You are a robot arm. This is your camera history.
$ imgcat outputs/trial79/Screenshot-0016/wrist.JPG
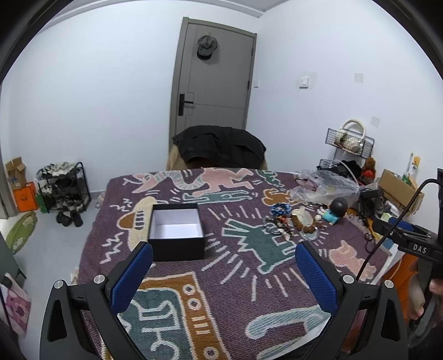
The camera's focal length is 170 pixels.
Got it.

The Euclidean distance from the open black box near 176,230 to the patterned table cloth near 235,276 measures 17.2 cm.
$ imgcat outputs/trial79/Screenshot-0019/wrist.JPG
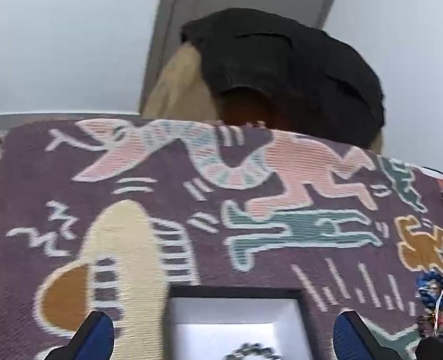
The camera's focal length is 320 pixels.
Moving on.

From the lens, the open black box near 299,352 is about 20.6 cm away.
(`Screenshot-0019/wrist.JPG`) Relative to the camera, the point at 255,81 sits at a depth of 57.4 cm.
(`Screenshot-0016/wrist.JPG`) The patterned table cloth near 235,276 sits 28.0 cm from the camera.
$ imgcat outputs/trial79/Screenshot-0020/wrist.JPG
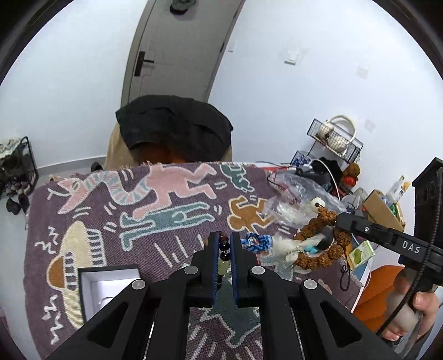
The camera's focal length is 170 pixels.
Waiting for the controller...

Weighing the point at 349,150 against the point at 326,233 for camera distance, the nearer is the point at 326,233.
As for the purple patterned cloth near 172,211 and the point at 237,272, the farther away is the purple patterned cloth near 172,211.
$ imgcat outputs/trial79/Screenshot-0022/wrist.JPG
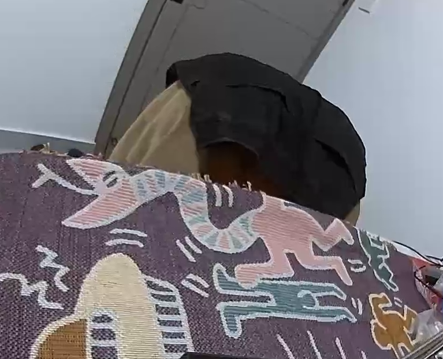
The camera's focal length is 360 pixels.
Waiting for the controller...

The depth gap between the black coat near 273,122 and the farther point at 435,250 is 33.3 cm.
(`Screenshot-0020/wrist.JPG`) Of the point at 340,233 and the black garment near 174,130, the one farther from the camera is the black garment near 174,130.
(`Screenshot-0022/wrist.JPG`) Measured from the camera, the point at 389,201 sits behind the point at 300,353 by 88.5 cm.
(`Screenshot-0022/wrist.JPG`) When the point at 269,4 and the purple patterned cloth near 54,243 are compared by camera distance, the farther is the point at 269,4.
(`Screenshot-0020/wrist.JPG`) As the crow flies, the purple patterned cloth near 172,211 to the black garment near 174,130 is 35.5 cm.
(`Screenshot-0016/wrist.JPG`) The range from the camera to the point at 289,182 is 69.8 cm.
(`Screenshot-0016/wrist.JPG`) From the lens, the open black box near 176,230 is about 37.3 cm away.
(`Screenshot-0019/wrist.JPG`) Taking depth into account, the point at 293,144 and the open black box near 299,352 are 31.2 cm apart.
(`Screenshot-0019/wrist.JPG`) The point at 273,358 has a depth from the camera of 23.0 cm.
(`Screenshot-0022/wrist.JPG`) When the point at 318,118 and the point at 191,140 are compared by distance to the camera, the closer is the point at 191,140.
